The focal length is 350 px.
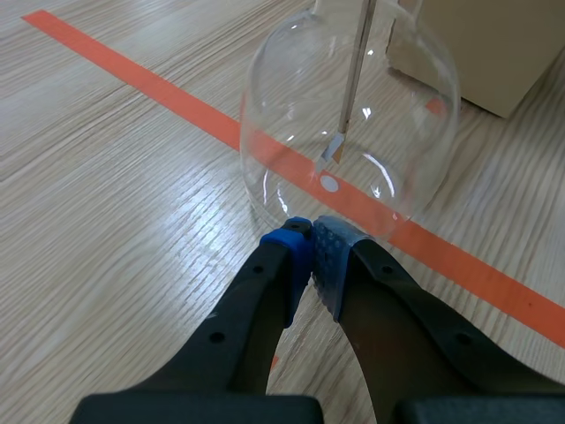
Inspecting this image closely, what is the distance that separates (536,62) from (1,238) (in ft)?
1.033

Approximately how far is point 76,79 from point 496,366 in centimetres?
28.9

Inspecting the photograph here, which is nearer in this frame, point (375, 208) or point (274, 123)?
point (375, 208)

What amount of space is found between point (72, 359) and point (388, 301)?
5.23 inches

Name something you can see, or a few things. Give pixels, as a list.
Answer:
- flask (353, 123)

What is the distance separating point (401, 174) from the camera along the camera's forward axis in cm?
20.9

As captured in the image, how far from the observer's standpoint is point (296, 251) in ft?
0.415

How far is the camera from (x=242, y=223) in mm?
185

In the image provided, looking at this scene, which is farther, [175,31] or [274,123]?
[175,31]

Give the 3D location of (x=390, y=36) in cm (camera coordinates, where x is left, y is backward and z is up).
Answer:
(-7.9, -25.8, 13.7)

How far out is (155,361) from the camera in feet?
0.477

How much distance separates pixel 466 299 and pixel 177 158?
0.573 feet

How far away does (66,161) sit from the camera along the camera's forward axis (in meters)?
0.202

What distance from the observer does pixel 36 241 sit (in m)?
0.173

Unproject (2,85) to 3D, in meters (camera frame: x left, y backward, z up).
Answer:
(0.196, -0.238, 0.093)

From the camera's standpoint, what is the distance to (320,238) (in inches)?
5.37

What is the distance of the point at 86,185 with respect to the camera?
193 millimetres

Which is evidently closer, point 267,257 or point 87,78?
point 267,257
